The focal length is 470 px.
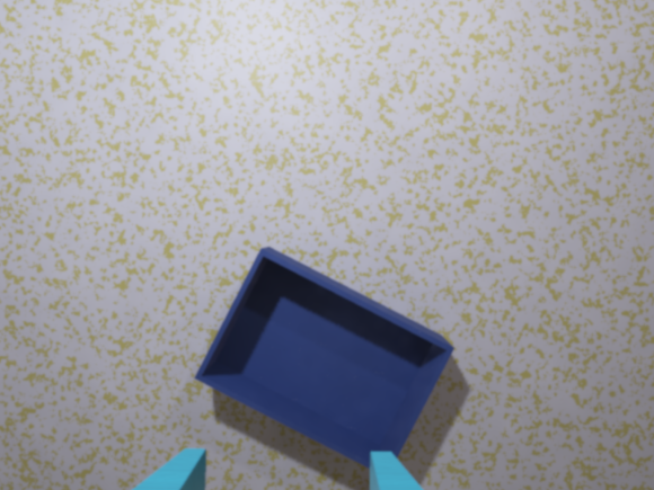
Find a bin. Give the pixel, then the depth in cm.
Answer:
(324, 358), 46.4 cm

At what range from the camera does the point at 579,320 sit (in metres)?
0.460

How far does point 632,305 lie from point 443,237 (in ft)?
0.645

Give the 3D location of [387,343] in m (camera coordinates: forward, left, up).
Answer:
(0.462, -0.059, -0.096)

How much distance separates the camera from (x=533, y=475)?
46.6cm

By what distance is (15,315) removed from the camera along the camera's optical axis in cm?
47.3

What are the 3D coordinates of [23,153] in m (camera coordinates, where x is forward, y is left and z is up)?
(0.468, 0.298, 0.090)

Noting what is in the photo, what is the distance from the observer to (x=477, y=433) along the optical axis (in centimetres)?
46.6

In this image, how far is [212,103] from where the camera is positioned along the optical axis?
0.462m

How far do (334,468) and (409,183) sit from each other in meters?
0.291

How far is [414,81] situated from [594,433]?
1.274 ft

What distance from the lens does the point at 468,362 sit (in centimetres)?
46.4

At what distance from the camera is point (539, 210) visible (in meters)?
0.458

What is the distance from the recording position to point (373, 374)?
0.463 metres

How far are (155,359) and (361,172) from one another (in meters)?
0.275
